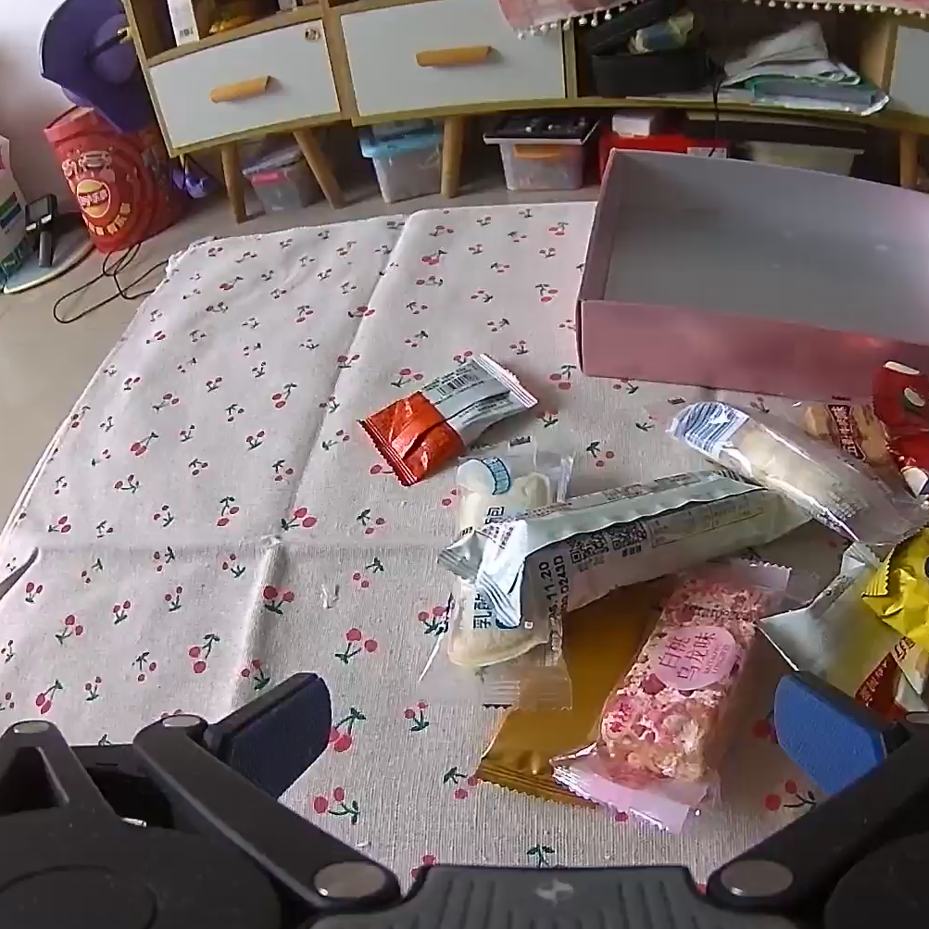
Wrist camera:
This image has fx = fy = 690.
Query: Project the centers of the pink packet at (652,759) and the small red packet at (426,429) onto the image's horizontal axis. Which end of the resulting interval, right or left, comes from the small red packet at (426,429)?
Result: Left
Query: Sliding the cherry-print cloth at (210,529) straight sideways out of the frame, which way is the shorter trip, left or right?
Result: Left
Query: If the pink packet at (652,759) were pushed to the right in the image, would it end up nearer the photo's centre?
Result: No
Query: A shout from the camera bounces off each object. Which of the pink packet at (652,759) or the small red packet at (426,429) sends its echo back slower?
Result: The small red packet
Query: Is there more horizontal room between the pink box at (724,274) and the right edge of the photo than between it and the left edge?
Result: No
